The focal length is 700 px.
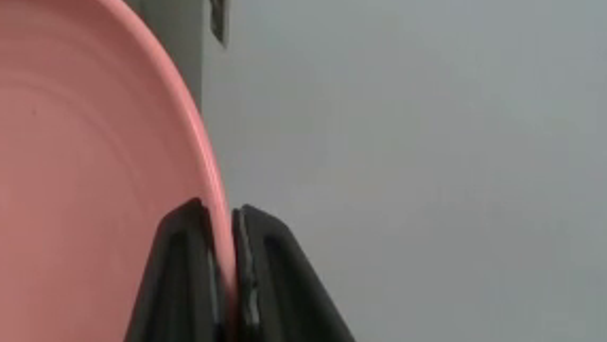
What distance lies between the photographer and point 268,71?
1.092 ft

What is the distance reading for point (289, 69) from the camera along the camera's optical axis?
0.311m

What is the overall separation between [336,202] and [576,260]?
12.1 centimetres

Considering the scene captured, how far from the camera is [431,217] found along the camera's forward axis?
23.2cm

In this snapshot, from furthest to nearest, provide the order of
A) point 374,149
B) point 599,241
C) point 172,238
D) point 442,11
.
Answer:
point 374,149, point 442,11, point 599,241, point 172,238

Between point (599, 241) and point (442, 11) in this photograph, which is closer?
point (599, 241)

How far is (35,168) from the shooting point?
0.517 ft

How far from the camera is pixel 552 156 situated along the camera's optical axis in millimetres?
183

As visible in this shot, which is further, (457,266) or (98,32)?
(457,266)

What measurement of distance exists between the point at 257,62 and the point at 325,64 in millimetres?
68

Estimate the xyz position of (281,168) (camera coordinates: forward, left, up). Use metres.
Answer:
(0.336, 0.012, 0.000)

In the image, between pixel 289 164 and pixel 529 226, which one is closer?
pixel 529 226

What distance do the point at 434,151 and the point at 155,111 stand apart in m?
0.111

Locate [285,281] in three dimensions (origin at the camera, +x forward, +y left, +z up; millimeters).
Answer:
(107, 3, -17)

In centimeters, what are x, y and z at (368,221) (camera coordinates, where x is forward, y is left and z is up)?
(26.8, -2.3, -2.0)

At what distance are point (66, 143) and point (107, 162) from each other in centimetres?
1.2

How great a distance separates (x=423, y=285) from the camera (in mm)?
240

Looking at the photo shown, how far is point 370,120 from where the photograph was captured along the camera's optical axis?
257mm

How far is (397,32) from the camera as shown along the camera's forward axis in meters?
0.234

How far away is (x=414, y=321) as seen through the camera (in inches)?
9.75

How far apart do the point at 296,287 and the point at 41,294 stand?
80mm

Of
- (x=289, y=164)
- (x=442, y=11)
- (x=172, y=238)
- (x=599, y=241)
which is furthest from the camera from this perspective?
(x=289, y=164)

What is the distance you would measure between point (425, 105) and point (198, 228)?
0.415 feet
